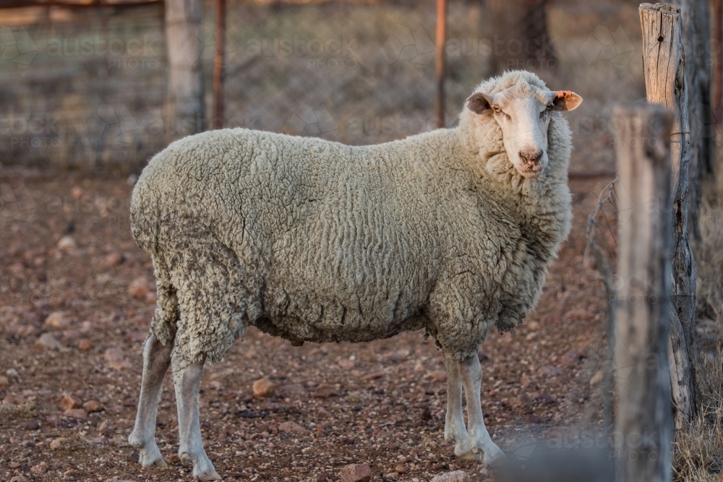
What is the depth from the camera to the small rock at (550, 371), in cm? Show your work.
Opposite edges: (537, 371), (563, 371)
True size across the line of sight ≈ 16.5 cm
Size in pixels = 563 − 537 = 26 px
Focal length ≈ 1540 px
Distance from the camera = focal length × true size / size in pixels = 1540 × 16.5 / 26 = 977.3 cm
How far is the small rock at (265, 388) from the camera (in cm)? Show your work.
Opposite edges: (252, 387), (275, 387)
True size across the line of sight ≈ 14.1 cm
Size in pixels = 275 − 252 = 23 px
Distance from the camera = focal length × true size / size in pixels = 1540 × 14.1 / 23 = 944.1 cm
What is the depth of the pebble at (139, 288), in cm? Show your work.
Opposite edges: (139, 277), (139, 299)
True size across the line of sight ≈ 17.7 cm
Size in pixels = 299 − 277 = 22 px
Distance from the camera = focal length × true size / size in pixels = 1540 × 17.7 / 22 = 1239.0 cm
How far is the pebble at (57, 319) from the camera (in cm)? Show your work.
Opposite edges: (44, 320), (70, 320)
True size across the line of sight ≈ 19.0 cm
Size in pixels = 70 − 44 = 26 px
Distance from the camera = focal length × true size / size in pixels = 1540 × 19.0 / 26 = 1125.4 cm
